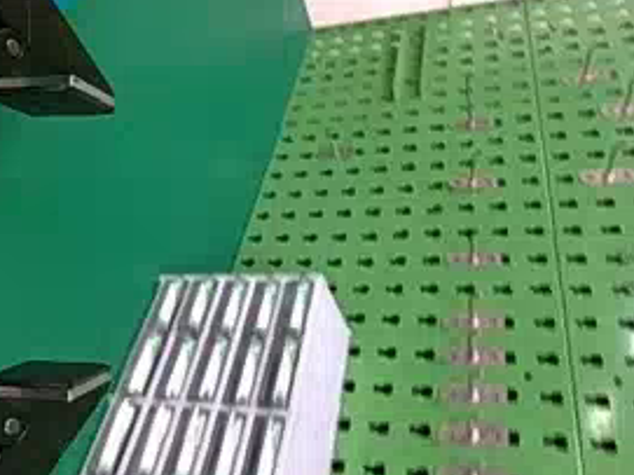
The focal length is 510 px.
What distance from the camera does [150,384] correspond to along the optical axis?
560mm

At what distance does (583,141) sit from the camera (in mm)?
799

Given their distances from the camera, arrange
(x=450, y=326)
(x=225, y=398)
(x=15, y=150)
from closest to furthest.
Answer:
(x=15, y=150), (x=225, y=398), (x=450, y=326)

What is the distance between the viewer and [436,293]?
72.2 cm

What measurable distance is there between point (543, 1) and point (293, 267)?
82.9 cm

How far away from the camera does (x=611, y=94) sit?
0.844 metres

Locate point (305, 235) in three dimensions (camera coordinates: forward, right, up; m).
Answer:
(0.840, -0.019, 0.004)

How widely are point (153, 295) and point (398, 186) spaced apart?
43.4 cm

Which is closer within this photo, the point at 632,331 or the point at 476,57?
the point at 632,331

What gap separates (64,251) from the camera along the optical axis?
0.512 meters

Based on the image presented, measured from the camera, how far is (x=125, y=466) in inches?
19.88

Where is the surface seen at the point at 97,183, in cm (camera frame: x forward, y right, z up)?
(55.7, -23.9, 5.9)

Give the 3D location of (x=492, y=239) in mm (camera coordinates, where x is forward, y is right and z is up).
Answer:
(734, 258, -3)

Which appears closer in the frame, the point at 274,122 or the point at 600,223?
the point at 600,223

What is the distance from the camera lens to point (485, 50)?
1027mm

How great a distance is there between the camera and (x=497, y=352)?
24.76 inches

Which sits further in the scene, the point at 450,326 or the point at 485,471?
the point at 450,326

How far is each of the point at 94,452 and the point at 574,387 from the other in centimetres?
53.4

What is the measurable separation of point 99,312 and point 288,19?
79.6 cm

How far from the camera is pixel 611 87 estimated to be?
855mm

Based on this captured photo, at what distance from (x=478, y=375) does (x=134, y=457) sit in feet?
1.316

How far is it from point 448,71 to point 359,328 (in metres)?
0.595

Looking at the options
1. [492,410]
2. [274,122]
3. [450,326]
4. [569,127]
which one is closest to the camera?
[492,410]
